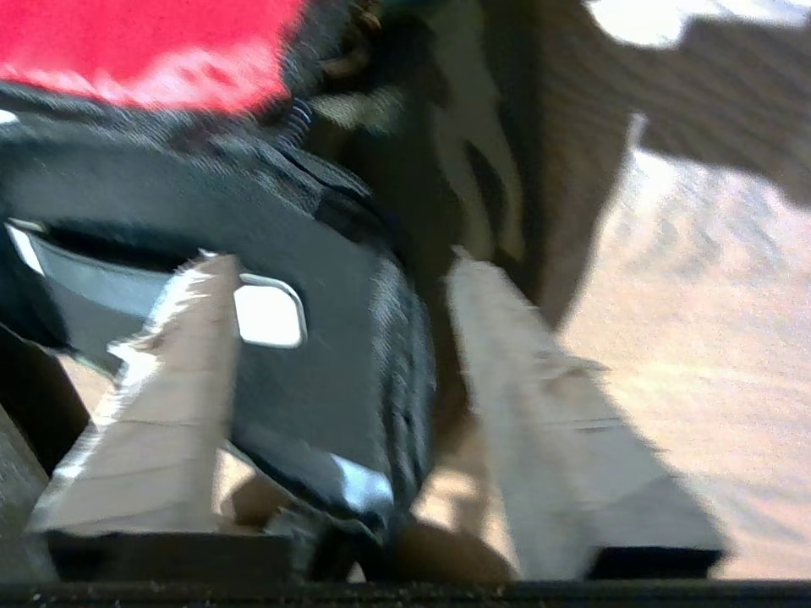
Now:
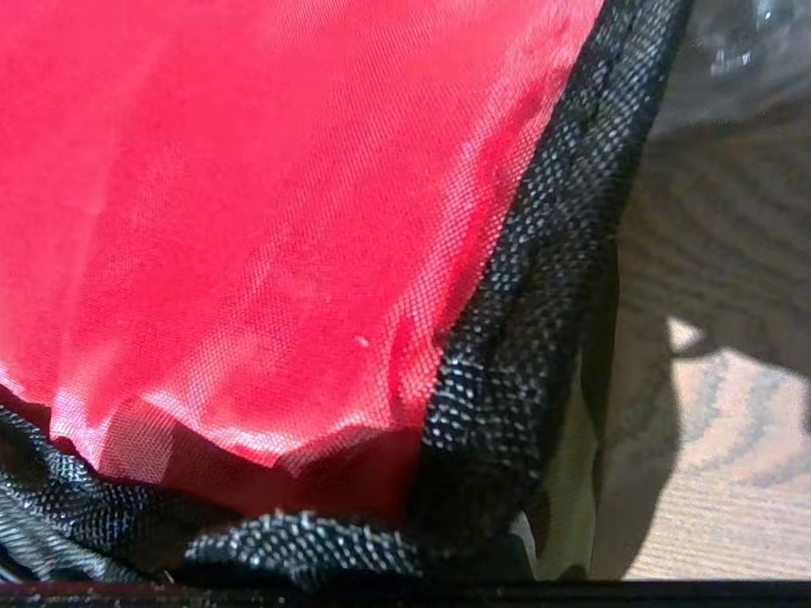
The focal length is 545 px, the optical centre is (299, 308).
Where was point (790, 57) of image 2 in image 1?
out of view
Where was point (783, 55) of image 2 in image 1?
out of view
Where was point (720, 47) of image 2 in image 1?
out of view
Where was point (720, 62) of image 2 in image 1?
out of view
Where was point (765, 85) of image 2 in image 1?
out of view
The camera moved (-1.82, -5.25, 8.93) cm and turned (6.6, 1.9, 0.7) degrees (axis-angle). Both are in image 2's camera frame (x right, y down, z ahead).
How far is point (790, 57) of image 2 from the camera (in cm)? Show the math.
Same point in image 1: out of view, so can't triangulate
Depth: about 14.4 cm
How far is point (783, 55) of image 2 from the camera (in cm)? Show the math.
Same point in image 1: out of view, so can't triangulate
Depth: about 14.5 cm
